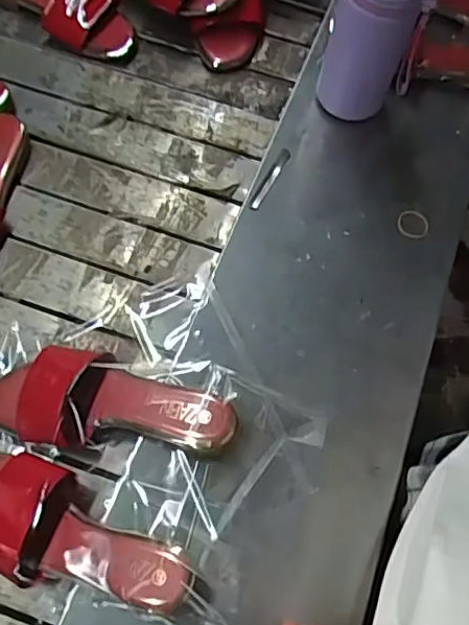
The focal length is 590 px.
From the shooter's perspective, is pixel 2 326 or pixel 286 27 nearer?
pixel 2 326

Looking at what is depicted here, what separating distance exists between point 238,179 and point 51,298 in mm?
254

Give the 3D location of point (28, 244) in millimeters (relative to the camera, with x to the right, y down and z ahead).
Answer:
(-224, -74, 653)

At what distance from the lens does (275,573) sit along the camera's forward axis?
504 mm

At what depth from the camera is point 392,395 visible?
0.59m

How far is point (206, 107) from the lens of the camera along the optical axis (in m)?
0.75

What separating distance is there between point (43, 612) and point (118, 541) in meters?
0.10

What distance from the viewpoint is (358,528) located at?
53.1 cm

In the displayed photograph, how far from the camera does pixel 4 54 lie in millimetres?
775

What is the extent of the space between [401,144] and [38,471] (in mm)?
533

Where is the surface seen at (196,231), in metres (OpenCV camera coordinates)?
(-0.042, -0.091, 0.677)

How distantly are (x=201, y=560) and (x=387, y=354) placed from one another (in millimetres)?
272

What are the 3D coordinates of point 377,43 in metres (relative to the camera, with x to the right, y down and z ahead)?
(0.145, -0.272, 0.611)

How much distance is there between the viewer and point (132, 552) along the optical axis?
0.47 m

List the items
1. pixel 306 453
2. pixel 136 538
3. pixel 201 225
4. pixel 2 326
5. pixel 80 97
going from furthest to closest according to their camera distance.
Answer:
pixel 80 97 → pixel 201 225 → pixel 2 326 → pixel 306 453 → pixel 136 538

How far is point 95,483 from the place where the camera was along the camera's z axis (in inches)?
21.52

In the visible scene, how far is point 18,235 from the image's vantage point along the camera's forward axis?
2.169ft

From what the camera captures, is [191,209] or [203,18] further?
[203,18]

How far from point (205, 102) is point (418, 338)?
392 mm

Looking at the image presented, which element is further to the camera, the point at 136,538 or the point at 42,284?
the point at 42,284

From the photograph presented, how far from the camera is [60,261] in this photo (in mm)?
644

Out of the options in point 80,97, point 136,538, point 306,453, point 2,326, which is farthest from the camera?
point 80,97

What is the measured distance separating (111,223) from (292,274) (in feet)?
0.71
